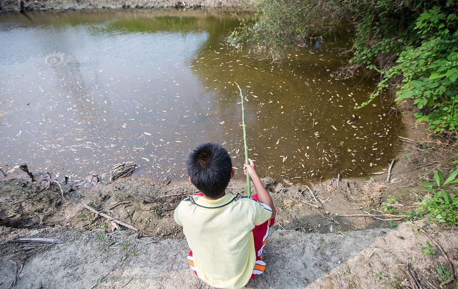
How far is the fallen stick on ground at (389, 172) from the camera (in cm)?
367.0
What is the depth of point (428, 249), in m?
2.096
